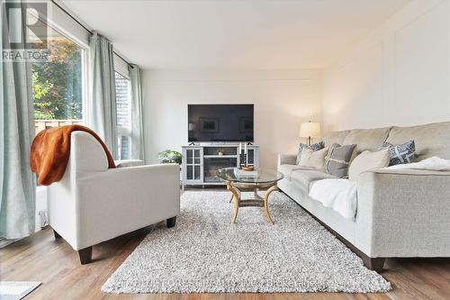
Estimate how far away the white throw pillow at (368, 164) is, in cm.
207.9
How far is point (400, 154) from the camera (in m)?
1.87
